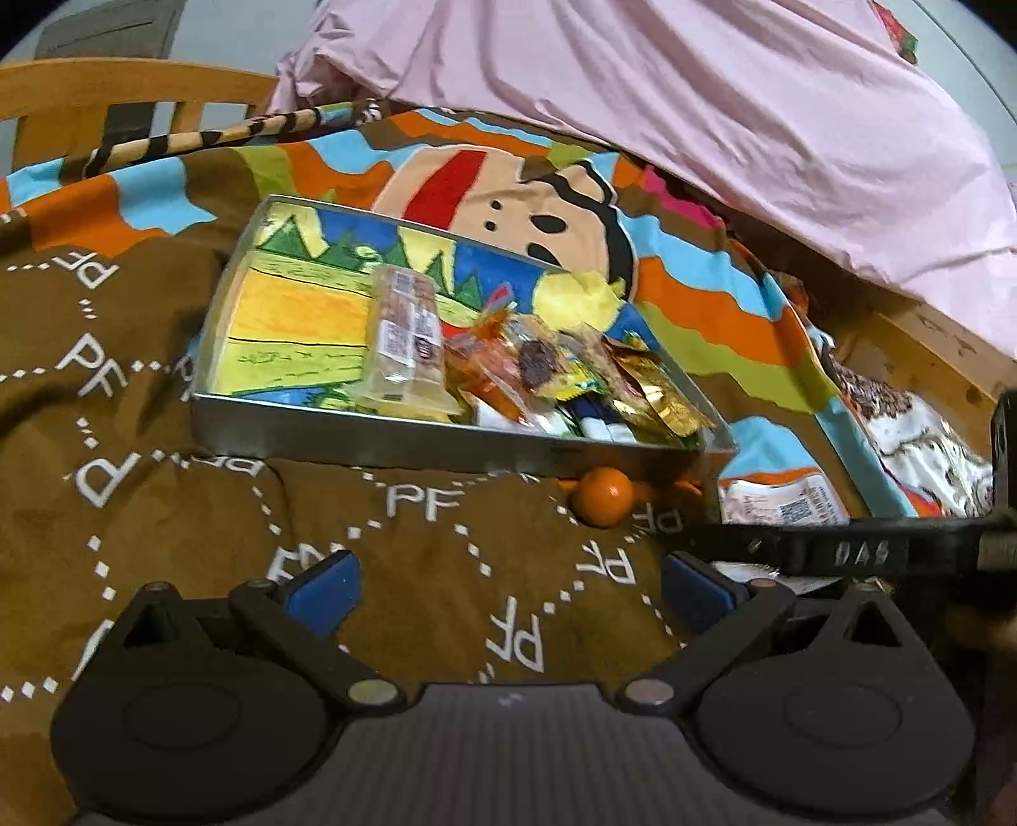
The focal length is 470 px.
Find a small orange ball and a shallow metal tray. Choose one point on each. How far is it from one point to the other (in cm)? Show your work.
Small orange ball: pixel (602, 496), depth ≈ 24.5 cm
Shallow metal tray: pixel (407, 448), depth ≈ 21.1 cm
Offset in the image plane ≈ 9.9 cm
Depth offset = 24.5 - 21.1 = 3.4 cm
Straight-line distance = √(offset in the image plane² + depth offset²) = √(9.9² + 3.4²) = 10.5 cm
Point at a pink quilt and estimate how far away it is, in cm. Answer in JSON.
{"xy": [699, 107], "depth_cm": 57.7}
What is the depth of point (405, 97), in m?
0.66
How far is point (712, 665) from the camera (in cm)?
6.4
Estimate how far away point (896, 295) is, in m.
0.59
